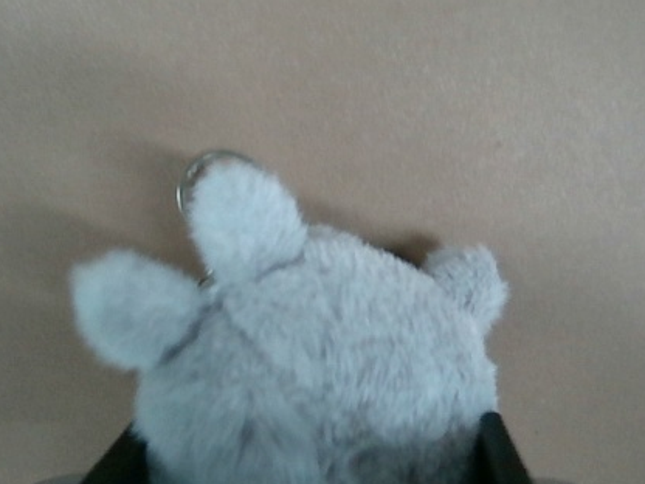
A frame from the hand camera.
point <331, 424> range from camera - 12.5 centimeters
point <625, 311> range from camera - 19.1 centimeters
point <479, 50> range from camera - 16.7 centimeters
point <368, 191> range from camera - 17.2 centimeters
